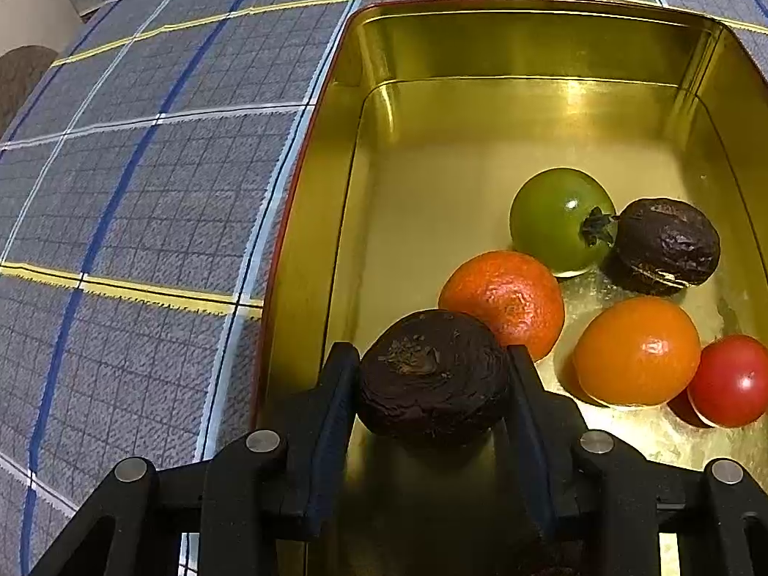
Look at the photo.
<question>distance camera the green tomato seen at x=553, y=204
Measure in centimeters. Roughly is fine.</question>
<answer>approximately 13 cm</answer>
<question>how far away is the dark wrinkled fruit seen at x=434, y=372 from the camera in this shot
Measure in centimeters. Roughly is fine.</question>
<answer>approximately 10 cm</answer>
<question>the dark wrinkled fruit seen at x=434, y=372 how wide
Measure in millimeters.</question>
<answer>approximately 35 mm</answer>
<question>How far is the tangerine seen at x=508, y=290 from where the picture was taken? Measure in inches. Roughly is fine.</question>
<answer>approximately 5 in</answer>
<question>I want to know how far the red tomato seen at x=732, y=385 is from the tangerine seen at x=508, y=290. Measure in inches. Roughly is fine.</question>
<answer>approximately 3 in</answer>
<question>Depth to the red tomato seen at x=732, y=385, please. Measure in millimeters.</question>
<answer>approximately 108 mm</answer>
